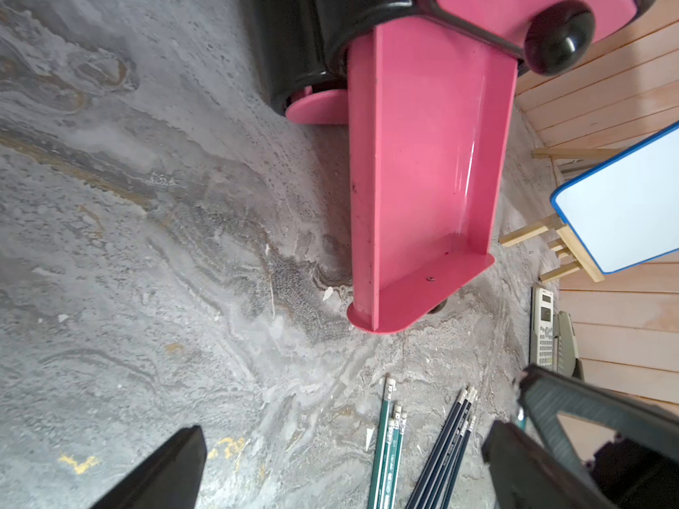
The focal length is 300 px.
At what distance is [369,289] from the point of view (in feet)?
0.636

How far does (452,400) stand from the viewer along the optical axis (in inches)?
13.98

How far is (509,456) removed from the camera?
0.264ft

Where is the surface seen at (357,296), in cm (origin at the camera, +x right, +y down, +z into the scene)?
(1.2, 2.8, 21.1)

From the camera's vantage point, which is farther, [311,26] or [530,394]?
[311,26]

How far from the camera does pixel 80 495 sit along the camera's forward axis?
0.145 meters

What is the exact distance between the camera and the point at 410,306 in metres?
0.222

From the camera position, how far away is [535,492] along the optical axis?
0.232 feet

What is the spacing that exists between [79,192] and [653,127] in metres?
0.851

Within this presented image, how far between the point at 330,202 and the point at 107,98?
147 mm

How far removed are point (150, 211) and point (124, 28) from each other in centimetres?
9.1

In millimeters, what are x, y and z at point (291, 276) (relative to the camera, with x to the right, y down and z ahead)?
(-35, 16, 224)

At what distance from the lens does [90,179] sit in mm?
155

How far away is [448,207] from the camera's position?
10.93 inches

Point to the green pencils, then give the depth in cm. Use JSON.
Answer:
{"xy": [384, 455], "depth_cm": 27.1}

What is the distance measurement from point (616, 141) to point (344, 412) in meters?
0.748

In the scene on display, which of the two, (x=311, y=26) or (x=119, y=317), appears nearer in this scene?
(x=119, y=317)
